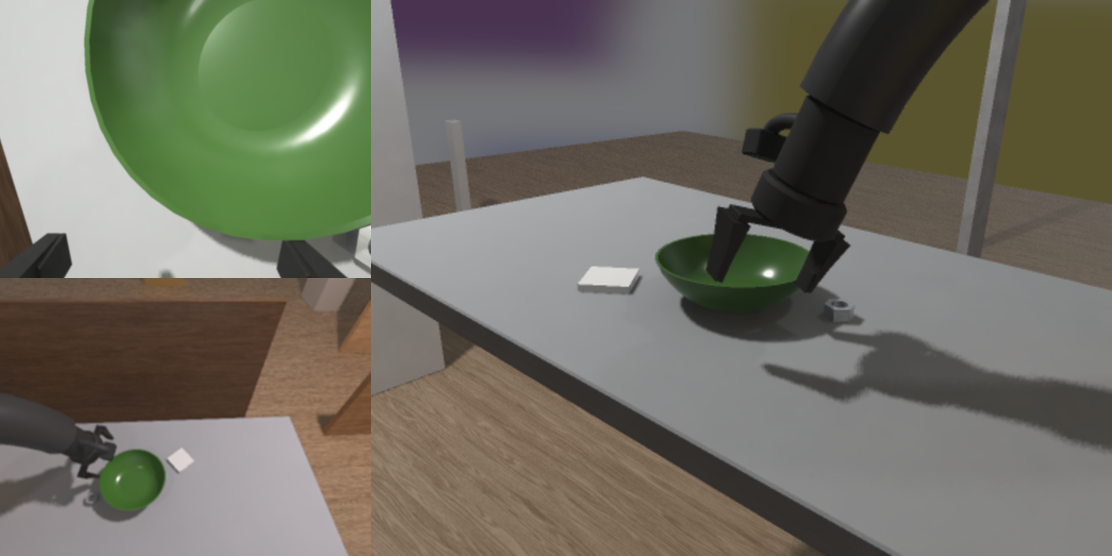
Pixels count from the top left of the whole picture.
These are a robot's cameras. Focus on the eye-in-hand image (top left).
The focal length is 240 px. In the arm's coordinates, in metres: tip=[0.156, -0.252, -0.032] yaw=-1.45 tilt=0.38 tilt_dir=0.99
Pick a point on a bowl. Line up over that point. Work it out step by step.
Bowl: pixel (260, 107)
Where the gripper would land: (199, 214)
Gap right in the picture ≈ 0.032 m
Gap up in the picture ≈ 0.066 m
Picture right, in the arm's axes = (cos(yaw), sin(yaw)) = (cos(-1.45), sin(-1.45)) = (0.121, -0.993)
Picture up, in the arm's axes = (-sin(yaw), cos(yaw)) = (0.993, 0.121)
Move = gap right * picture right + gap up * picture up = 0.032 * (0.121, -0.993) + 0.066 * (0.993, 0.121) = (0.069, -0.024) m
New position = tip + move = (0.156, -0.252) + (0.069, -0.024) = (0.225, -0.276) m
Distance to move = sqrt(0.069^2 + (-0.024)^2) = 0.073 m
Lined up before moving (within 0.02 m)? 0.073 >= 0.02, so no
